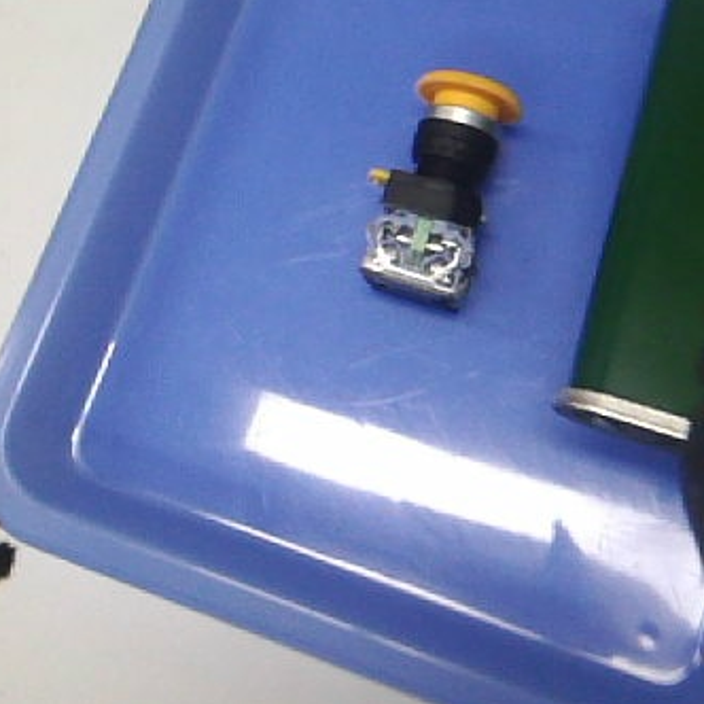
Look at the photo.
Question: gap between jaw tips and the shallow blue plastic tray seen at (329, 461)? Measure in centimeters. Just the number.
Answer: 23.9

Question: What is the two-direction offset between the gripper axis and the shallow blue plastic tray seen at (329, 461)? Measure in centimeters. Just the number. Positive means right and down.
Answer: 0.2, 12.8

